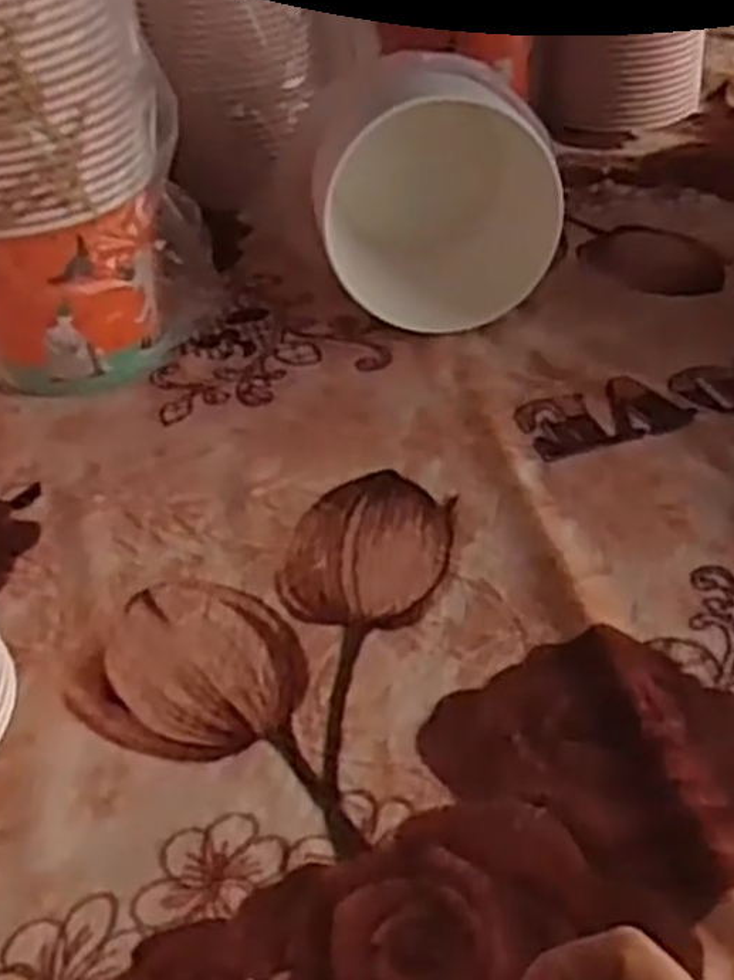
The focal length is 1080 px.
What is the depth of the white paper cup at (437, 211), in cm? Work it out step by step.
Edge pixels: (437, 51), (437, 334)
Real span ≈ 20.7 cm
Span in the image = 334 - 51 = 283 px
Depth = focal length * real span / span in the image = 1080 * 20.7 / 283 = 79.0 cm
